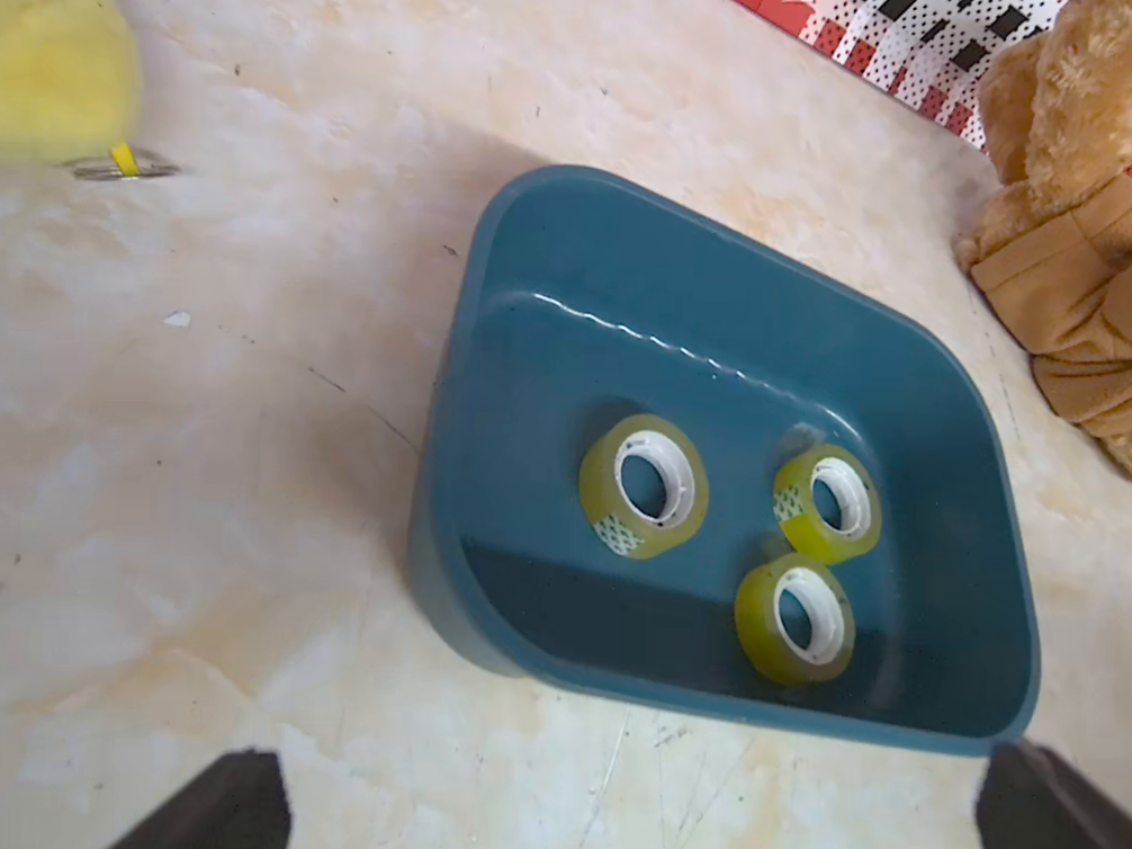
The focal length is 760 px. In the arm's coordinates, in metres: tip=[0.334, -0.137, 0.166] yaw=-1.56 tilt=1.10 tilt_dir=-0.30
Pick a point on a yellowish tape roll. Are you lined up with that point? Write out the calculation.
Yellowish tape roll: at (637, 533)
Where the gripper would land if it went straight down: (340, 826)
Gap right in the picture ≈ 0.083 m
Gap up in the picture ≈ 0.086 m
Picture right, in the arm's axes = (cos(yaw), sin(yaw)) = (cos(-1.56), sin(-1.56)) = (0.011, -1.000)
Picture up, in the arm's axes = (-sin(yaw), cos(yaw)) = (1.000, 0.011)
Move = gap right × picture right + gap up × picture up = 0.083 × (0.011, -1.000) + 0.086 × (1.000, 0.011) = (0.087, -0.082) m
New position = tip + move = (0.334, -0.137) + (0.087, -0.082) = (0.421, -0.219) m
Length of the move = √(0.087² + (-0.082)²) = 0.120 m
Lined up (within 0.02 m)? 0.120 ≥ 0.02, so no
